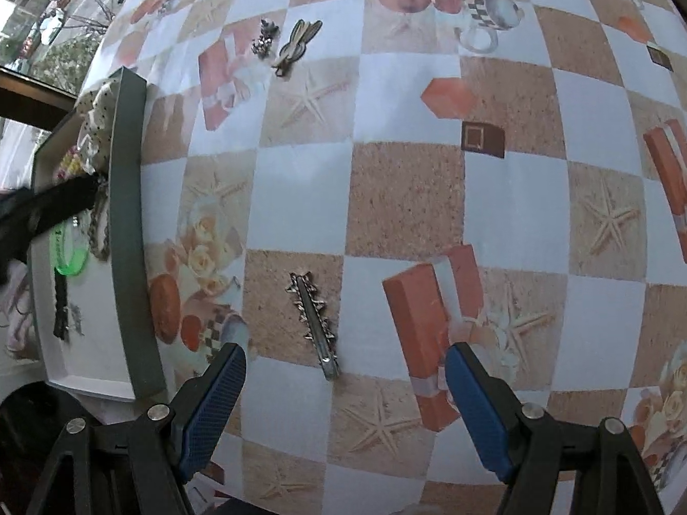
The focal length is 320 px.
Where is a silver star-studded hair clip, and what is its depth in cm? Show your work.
Position in the image: (311, 308)
Endpoints: (297, 273), (336, 377)
Span in the image = sqrt((336 - 297)**2 + (377 - 273)**2) = 111 px
True span ~ 6.1 cm
Distance from the camera = focal length * true span / span in the image = 320 * 6.1 / 111 = 17.6 cm
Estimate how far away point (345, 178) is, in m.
0.176
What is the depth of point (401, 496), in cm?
16.1
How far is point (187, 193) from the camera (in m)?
0.207
